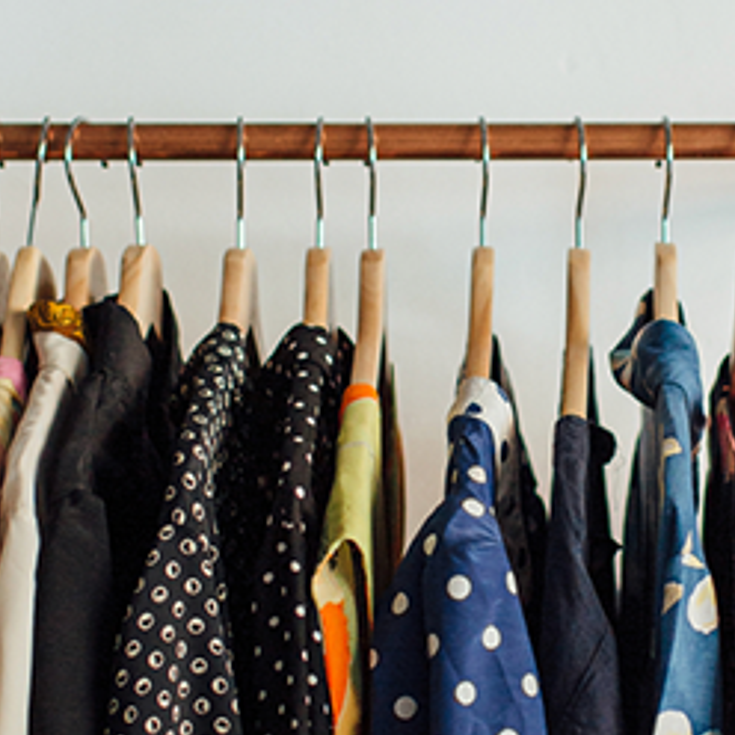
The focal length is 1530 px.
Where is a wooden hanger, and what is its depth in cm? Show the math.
Pixel: (576, 339)
Edge pixels: (576, 416), (579, 250)
Span in the image = sqrt((579 - 576)**2 + (416 - 250)**2) = 166 px
Physical span ~ 10.4 cm
Distance from the camera = focal length * physical span / span in the image = 1530 * 10.4 / 166 = 95.9 cm
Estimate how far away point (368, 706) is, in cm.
90.2
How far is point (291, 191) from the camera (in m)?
1.218
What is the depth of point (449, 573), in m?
0.857
